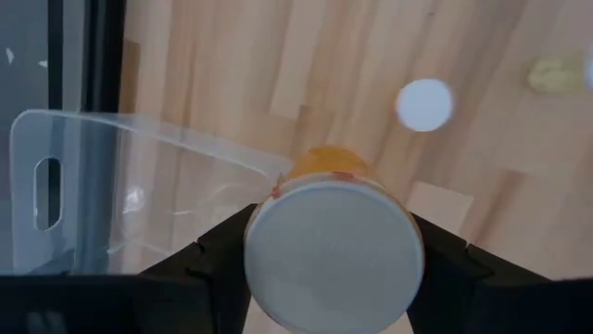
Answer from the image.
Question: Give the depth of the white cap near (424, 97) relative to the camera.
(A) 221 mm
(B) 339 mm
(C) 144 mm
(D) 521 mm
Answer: (C) 144 mm

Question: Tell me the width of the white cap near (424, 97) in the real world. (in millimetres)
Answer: 26 mm

